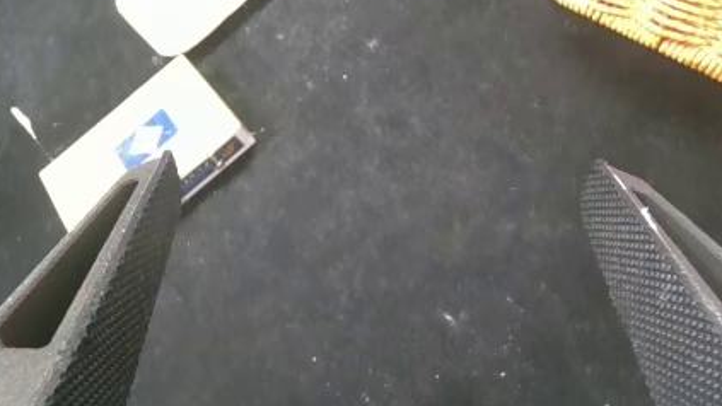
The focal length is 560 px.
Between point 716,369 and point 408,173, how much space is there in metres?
0.174

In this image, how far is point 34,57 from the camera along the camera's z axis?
1.124ft

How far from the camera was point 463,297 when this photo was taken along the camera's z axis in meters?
0.219

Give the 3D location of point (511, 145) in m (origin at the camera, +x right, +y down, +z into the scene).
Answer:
(0.063, -0.024, 0.237)

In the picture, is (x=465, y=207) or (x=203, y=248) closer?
(x=465, y=207)

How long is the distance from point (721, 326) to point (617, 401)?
0.130m

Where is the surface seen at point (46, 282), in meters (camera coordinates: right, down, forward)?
(-0.052, 0.013, 0.090)

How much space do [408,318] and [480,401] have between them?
4.1cm

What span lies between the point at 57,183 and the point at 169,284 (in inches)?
3.29

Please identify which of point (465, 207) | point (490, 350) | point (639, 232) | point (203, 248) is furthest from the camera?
point (203, 248)

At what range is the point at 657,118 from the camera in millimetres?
226

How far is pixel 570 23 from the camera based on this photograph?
25.3 cm

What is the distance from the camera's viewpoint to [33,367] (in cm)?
7.5

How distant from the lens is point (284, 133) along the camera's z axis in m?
0.271

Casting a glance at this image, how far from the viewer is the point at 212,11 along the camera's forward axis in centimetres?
29.7

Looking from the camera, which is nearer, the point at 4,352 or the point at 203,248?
the point at 4,352

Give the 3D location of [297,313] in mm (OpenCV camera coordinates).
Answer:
(-27, 47, 234)

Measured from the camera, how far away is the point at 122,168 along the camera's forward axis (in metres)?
0.268

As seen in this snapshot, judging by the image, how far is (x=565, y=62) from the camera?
0.807 ft

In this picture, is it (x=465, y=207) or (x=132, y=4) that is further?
(x=132, y=4)

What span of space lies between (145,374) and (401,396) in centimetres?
11.6

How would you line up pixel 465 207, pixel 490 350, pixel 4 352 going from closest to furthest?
pixel 4 352, pixel 490 350, pixel 465 207

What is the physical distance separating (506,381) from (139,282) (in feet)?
0.480
